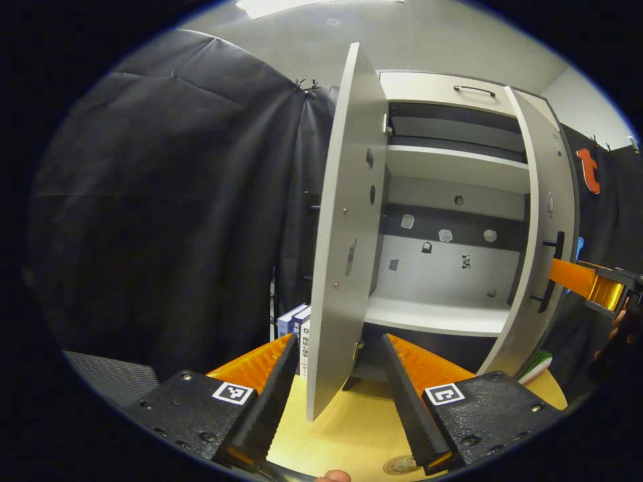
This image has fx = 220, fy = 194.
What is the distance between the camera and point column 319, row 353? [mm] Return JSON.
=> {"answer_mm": 233}
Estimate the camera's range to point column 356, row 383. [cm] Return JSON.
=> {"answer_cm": 53.1}
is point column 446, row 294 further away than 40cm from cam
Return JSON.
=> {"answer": true}
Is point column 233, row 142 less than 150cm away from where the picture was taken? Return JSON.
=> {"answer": true}
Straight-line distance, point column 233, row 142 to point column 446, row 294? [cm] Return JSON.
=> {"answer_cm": 92.4}
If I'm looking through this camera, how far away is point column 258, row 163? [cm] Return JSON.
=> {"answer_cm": 74.4}
